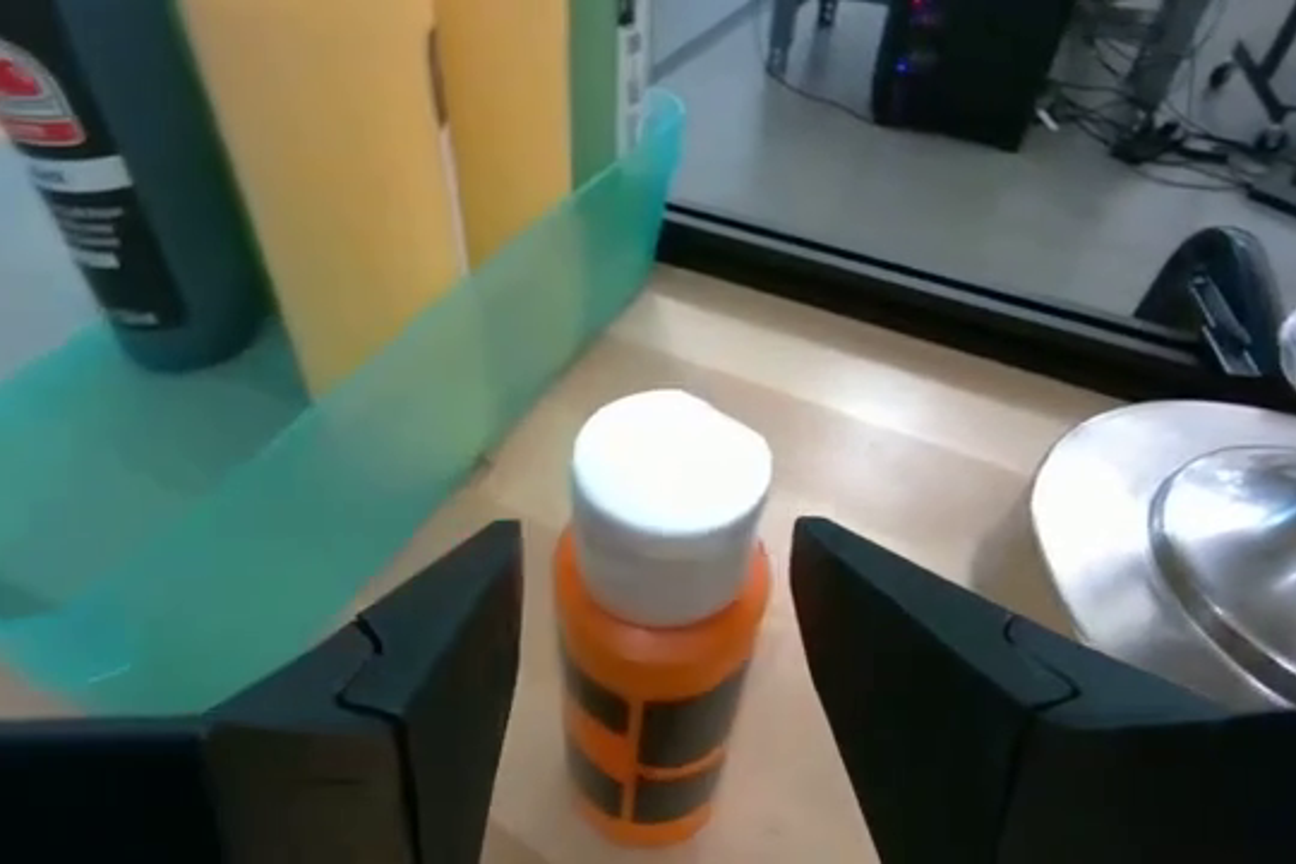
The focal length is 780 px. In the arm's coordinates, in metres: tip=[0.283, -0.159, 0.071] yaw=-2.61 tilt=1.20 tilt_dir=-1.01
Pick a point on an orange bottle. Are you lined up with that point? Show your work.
Orange bottle: pixel (661, 630)
Going straight down, the gripper lands at: (675, 556)
Offset right in the picture ≈ -0.002 m
Offset up in the picture ≈ -0.006 m
Picture right, in the arm's axes = (cos(yaw), sin(yaw)) = (cos(-2.61), sin(-2.61)) = (-0.862, -0.507)
Picture up, in the arm's axes = (-sin(yaw), cos(yaw)) = (0.507, -0.862)
Move = offset right × picture right + offset up × picture up = -0.002 × (-0.862, -0.507) + (-0.006) × (0.507, -0.862) = (-0.001, 0.006) m
Goal = tip + move = (0.283, -0.159) + (-0.001, 0.006) = (0.282, -0.153) m
Length of the move = √((-0.001)² + 0.006²) = 0.006 m
Lined up (within 0.02 m)? 0.006 < 0.02, so yes
